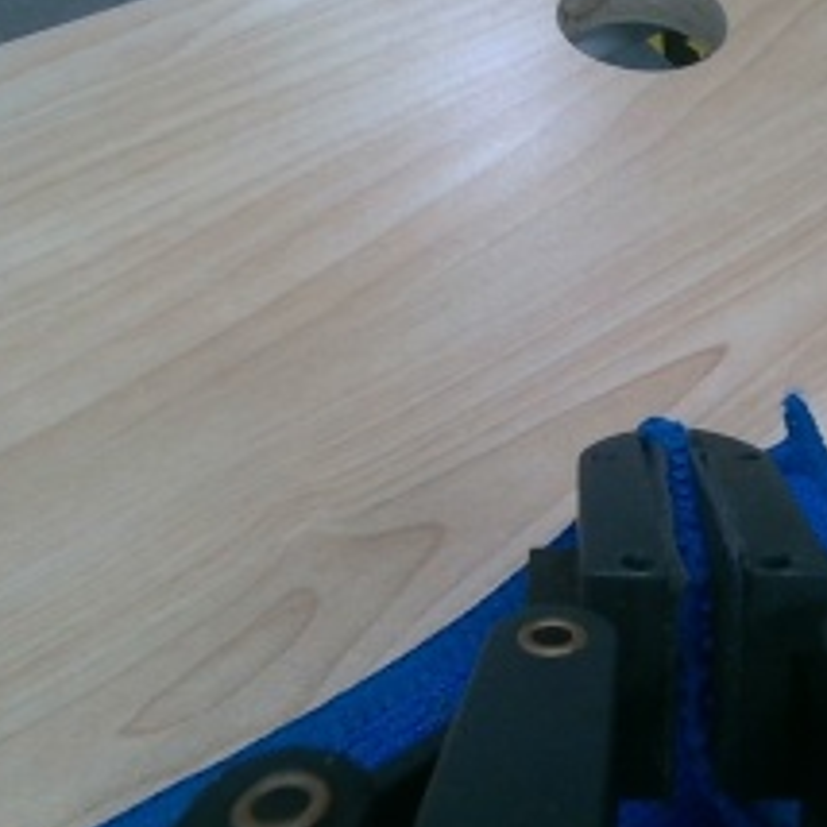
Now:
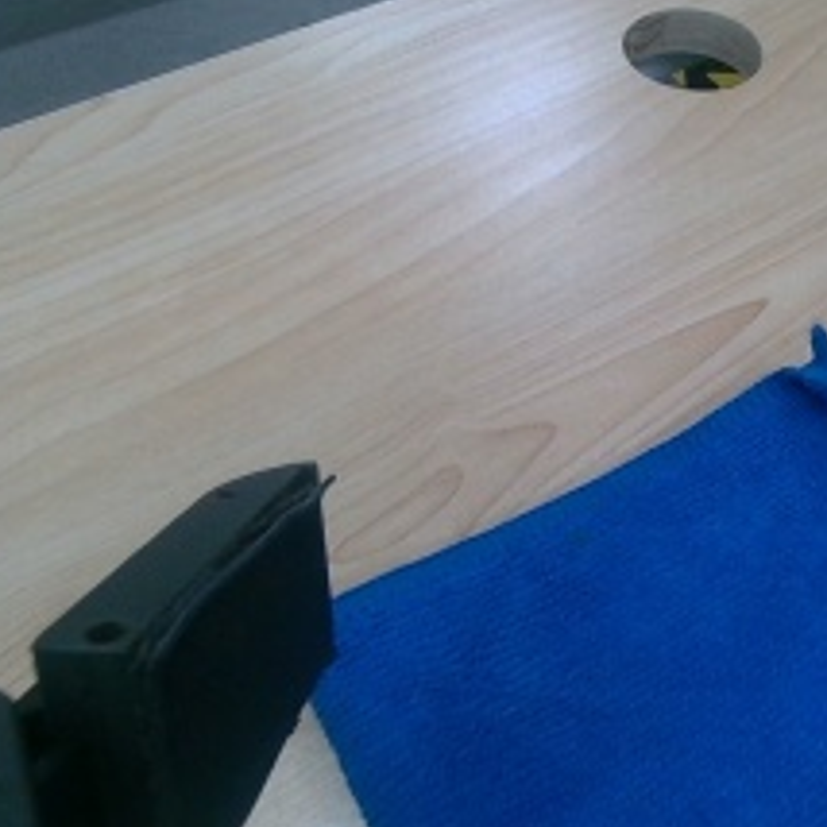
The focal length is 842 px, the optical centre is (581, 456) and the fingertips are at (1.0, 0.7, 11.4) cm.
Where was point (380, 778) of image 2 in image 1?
out of view
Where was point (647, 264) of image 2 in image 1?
[575, 299]
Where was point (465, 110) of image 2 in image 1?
[358, 96]
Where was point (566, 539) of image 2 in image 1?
[427, 710]
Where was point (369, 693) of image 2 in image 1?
out of view
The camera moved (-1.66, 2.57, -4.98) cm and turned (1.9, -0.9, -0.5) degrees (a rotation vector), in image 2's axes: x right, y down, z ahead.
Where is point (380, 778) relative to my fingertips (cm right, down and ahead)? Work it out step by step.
Match in image 1: out of view, so can't triangulate
Depth ≈ 15.0 cm
Right of the camera = (x − centre x) × depth ÷ focal length = (380 − 581) × 15.0 ÷ 842 = -3.6 cm
Down from the camera = (y − centre y) × depth ÷ focal length = (778 − 456) × 15.0 ÷ 842 = 5.7 cm
From the fingertips = (right, down, depth) − fingertips = (-3.6, 5.7, 15.0) − (1.0, 0.7, 11.4) = (-4.6, 5.0, 3.6) cm
Between the fingers? no
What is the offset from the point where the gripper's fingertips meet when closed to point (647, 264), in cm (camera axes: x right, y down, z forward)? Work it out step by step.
Match in image 1: (575, 299)
Lens distortion: small
Without the rotation = (575, 299) rotated by (-1.9, 0.9, 0.5) degrees = (589, 328)
Shift in y = 328 − 264 = 64 px
Pixels from centre = 328 − 456 = -128 px
Depth = (focal length × move down − pixels from centre × move ahead) ÷ shift = (842 × 2.57 − (-128) × (-4.98)) ÷ 64 = (2163.94 − 637.44) ÷ 64 = 1526.5 ÷ 64 = 23.9 cm
Right of the camera = (x − centre x) × depth ÷ focal length = (647 − 581) × 23.9 ÷ 842 = 1.9 cm
Down from the camera = (y − centre y) × depth ÷ focal length = (264 − 456) × 23.9 ÷ 842 = -5.4 cm
From the fingertips = (right, down, depth) − fingertips = (1.9, -5.4, 23.9) − (1.0, 0.7, 11.4) = (0.9, -6.1, 12.5) cm
Between the fingers? no
